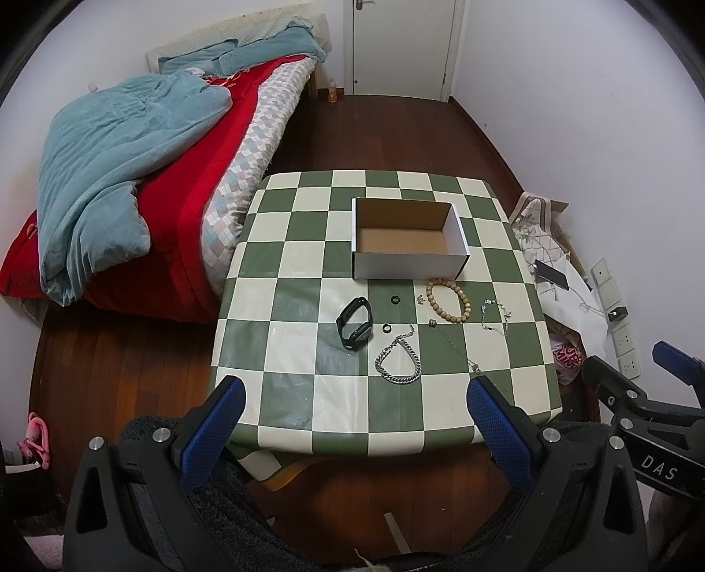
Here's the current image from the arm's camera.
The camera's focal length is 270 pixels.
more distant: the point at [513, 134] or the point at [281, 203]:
the point at [513, 134]
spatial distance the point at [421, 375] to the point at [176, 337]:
0.894m
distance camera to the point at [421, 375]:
0.364m
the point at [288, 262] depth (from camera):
0.453m
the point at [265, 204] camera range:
0.528m
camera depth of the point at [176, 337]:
0.841m
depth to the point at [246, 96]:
0.784m
